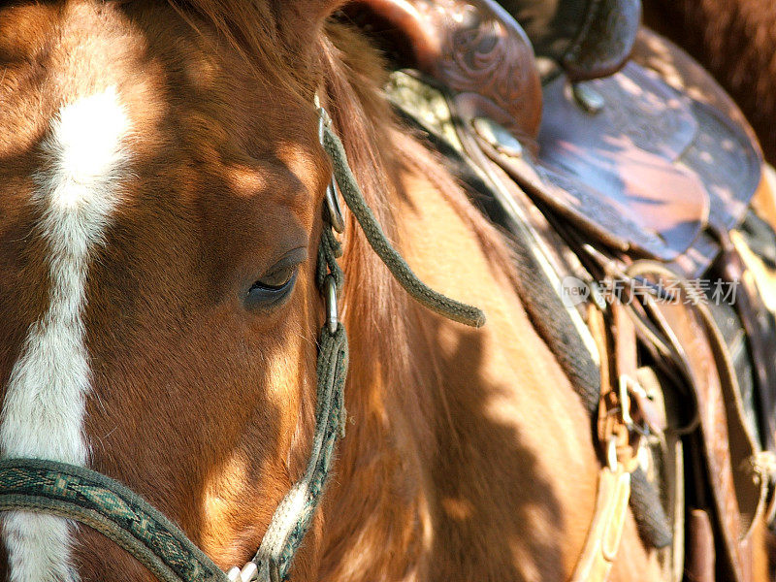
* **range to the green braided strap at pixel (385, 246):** 0.831 m
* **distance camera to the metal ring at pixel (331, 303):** 0.829 m
